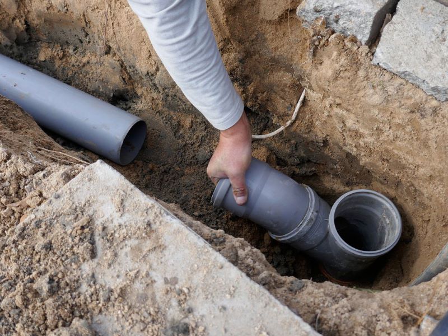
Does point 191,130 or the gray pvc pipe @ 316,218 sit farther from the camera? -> point 191,130
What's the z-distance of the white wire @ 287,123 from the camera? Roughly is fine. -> 39 inches
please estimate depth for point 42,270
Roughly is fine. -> 26 inches
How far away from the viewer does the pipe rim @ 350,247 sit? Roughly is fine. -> 36 inches
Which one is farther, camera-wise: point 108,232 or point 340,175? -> point 340,175
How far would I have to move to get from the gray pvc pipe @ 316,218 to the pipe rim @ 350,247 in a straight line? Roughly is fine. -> 3 inches
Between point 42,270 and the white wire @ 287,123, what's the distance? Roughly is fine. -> 21 inches
